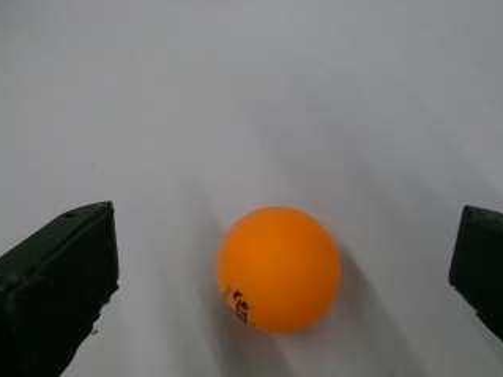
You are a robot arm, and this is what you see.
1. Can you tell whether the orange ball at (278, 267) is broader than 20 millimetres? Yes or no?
Yes.
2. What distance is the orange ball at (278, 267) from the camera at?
About 99 millimetres.
